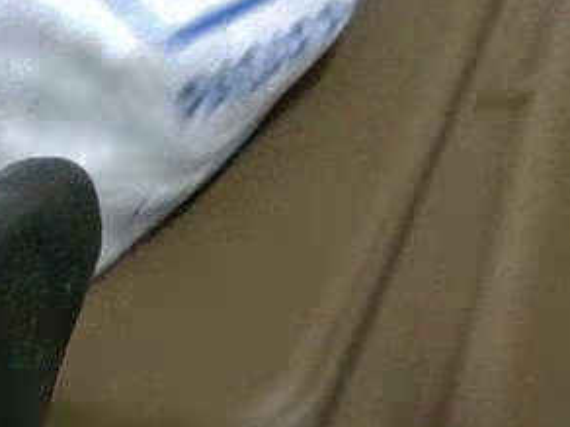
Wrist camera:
Measured from the camera, the closer of the point at 391,408 and the point at 483,153 is the point at 391,408.
From the viewpoint of this photo, the point at 51,92 is 22.2 cm away.
Along the camera's viewing axis, the point at 319,47 is 31.2 cm out.
